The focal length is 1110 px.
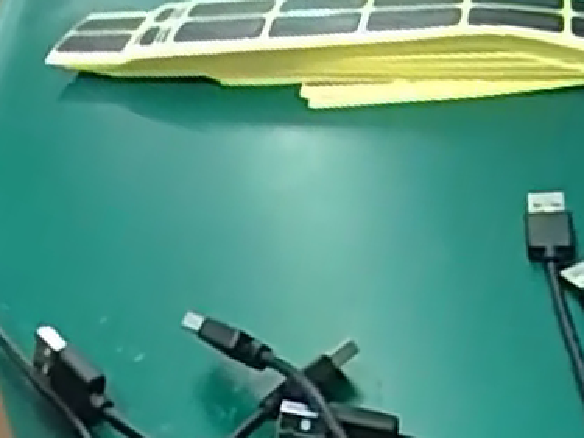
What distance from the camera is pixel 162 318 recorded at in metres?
0.575

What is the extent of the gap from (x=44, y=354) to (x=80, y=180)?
22.9 cm

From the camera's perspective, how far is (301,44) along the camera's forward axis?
1.431ft

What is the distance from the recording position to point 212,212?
500 mm

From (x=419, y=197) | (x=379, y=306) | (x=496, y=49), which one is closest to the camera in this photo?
(x=496, y=49)

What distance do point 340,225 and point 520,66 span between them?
112mm

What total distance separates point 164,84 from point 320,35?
0.072 m

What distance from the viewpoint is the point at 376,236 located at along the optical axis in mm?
485

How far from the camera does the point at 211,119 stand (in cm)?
44.2

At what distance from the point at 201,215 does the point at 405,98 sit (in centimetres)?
11.9

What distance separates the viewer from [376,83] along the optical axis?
432mm

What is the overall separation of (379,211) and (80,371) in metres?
0.201

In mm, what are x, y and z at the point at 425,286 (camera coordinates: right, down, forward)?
(61, 31, 508)

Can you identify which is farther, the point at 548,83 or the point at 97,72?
the point at 97,72

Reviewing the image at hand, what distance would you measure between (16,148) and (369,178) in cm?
19.2

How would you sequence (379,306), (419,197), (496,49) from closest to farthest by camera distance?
1. (496,49)
2. (419,197)
3. (379,306)

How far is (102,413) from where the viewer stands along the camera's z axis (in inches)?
11.66

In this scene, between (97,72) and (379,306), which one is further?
(379,306)

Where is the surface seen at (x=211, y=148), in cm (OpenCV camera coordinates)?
(-3.3, -2.8, 45.2)

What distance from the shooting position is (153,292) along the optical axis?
564mm

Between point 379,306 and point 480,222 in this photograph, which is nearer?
point 480,222

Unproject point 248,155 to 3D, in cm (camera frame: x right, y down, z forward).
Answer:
(-1.8, -2.6, 45.4)

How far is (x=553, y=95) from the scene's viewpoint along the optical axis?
0.423 meters
